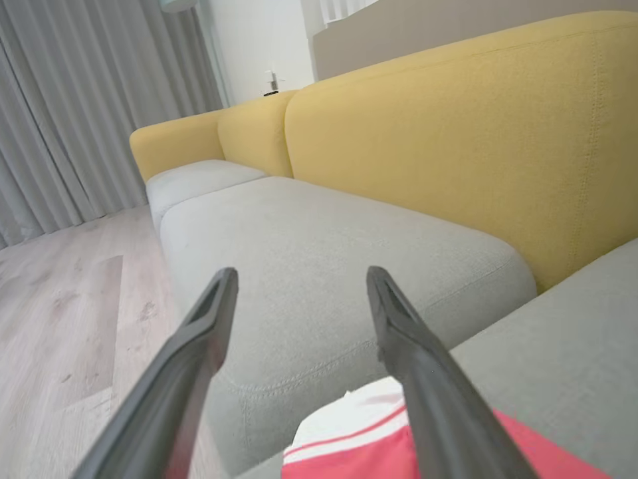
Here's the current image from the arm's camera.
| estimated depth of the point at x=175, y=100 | 3.0m |
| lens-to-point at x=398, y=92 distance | 0.8m |
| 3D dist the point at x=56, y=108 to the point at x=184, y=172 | 1.7m |
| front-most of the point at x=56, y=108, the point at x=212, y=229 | The point at x=212, y=229 |
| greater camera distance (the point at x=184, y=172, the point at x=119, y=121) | The point at x=119, y=121 |
